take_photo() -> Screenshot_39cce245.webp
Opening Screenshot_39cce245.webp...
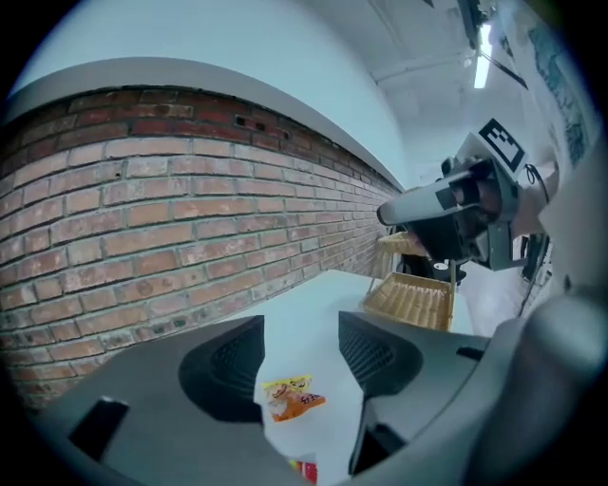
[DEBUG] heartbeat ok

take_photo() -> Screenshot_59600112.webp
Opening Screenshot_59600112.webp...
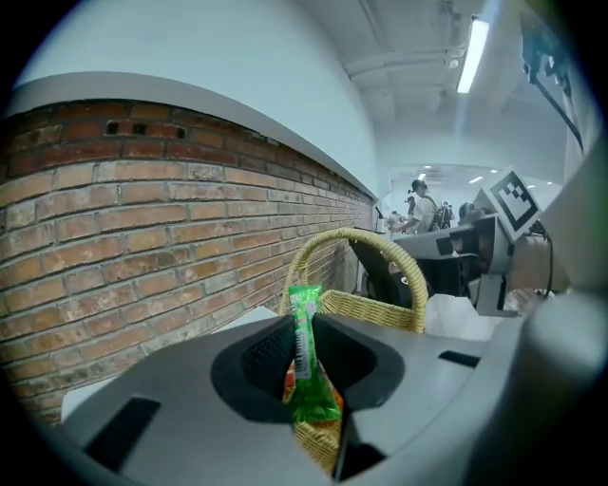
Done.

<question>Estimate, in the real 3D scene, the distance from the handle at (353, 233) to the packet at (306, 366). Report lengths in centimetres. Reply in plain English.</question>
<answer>As the crow flies, the handle at (353, 233) to the packet at (306, 366) is 11.7 cm.</answer>
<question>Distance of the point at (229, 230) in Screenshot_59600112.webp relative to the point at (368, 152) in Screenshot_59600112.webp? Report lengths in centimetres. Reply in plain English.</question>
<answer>The distance of the point at (368, 152) in Screenshot_59600112.webp from the point at (229, 230) in Screenshot_59600112.webp is about 198.4 cm.</answer>
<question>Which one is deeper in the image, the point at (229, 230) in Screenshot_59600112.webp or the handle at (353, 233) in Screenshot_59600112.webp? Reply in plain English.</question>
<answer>Measured from the camera, the farther of the handle at (353, 233) in Screenshot_59600112.webp and the point at (229, 230) in Screenshot_59600112.webp is the point at (229, 230) in Screenshot_59600112.webp.</answer>
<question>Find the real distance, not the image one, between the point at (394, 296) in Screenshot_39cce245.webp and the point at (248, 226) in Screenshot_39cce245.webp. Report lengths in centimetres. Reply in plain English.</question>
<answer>As the crow flies, the point at (394, 296) in Screenshot_39cce245.webp to the point at (248, 226) in Screenshot_39cce245.webp is 51.1 cm.</answer>
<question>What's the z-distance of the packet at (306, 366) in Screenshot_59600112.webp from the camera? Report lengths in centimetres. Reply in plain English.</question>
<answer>The camera depth at the packet at (306, 366) in Screenshot_59600112.webp is 9.5 cm.</answer>
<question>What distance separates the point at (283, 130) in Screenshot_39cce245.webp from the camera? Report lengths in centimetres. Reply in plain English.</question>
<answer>The point at (283, 130) in Screenshot_39cce245.webp sits 48.1 cm from the camera.</answer>
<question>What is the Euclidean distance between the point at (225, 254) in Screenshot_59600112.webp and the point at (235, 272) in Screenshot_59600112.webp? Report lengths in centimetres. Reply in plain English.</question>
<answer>The point at (225, 254) in Screenshot_59600112.webp and the point at (235, 272) in Screenshot_59600112.webp are 7.4 cm apart.</answer>
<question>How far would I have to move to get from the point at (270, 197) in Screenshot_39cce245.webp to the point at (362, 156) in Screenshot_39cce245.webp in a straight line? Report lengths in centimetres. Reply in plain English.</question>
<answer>The distance from the point at (270, 197) in Screenshot_39cce245.webp to the point at (362, 156) in Screenshot_39cce245.webp is 75.1 cm.</answer>
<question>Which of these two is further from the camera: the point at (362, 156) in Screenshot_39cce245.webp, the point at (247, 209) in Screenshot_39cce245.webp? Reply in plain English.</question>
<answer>Of the point at (362, 156) in Screenshot_39cce245.webp and the point at (247, 209) in Screenshot_39cce245.webp, the one farther from the camera is the point at (362, 156) in Screenshot_39cce245.webp.</answer>
